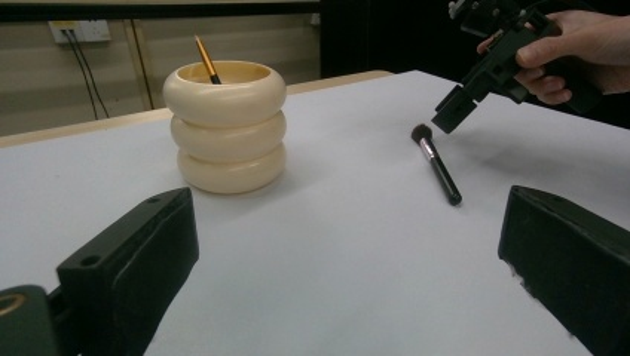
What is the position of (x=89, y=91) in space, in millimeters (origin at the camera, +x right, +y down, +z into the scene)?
(-882, -342, 1252)

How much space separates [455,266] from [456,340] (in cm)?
6.0

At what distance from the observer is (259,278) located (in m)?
0.22

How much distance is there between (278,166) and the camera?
12.03 inches

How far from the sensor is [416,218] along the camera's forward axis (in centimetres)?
27.8

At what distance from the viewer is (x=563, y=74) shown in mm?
306

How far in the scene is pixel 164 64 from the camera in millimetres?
1413

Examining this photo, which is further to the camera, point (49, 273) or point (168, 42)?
point (168, 42)

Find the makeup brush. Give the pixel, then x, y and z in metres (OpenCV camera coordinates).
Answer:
(439, 162), at (0.132, -0.017, 0.344)

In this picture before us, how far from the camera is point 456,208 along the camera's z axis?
29.3cm

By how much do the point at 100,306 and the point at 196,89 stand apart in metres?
0.21

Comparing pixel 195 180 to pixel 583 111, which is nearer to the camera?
pixel 195 180

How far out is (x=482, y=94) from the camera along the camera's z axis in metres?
0.30

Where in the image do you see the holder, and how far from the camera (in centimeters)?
(222,126), 25.4 centimeters

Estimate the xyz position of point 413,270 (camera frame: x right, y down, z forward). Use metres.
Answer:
(0.070, 0.066, 0.228)

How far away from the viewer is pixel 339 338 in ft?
0.60

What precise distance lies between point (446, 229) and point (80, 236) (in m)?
0.29

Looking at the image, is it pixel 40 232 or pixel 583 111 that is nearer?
pixel 40 232

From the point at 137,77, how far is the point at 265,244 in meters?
1.40
